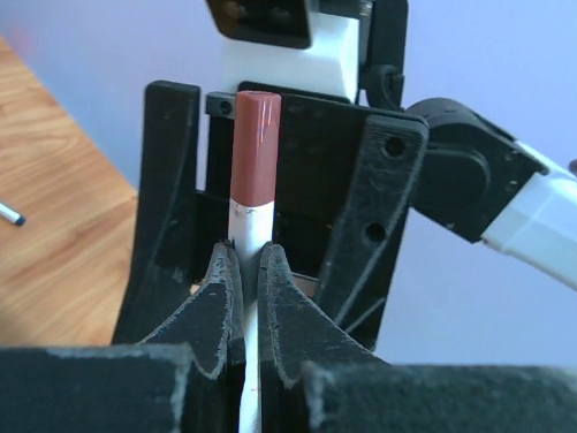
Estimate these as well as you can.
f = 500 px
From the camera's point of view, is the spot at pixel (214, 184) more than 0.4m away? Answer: no
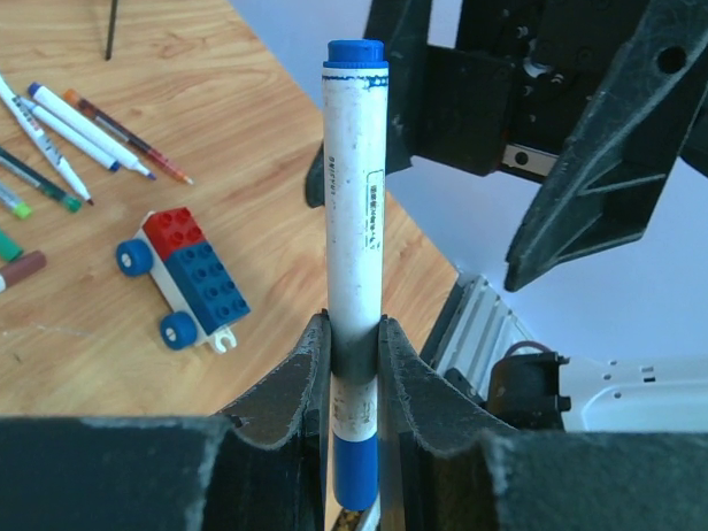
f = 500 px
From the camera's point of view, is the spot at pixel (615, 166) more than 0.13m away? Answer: yes
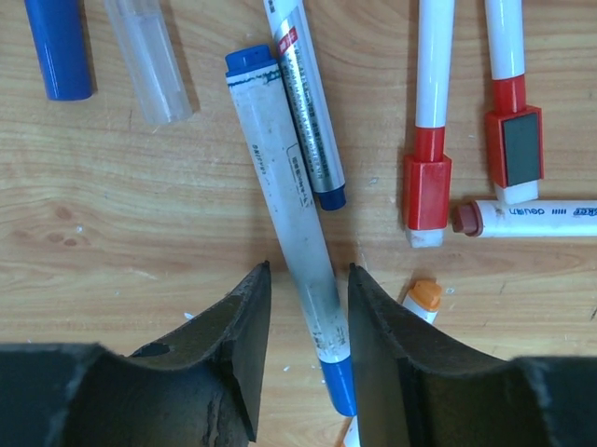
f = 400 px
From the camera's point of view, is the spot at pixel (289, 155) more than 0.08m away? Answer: yes
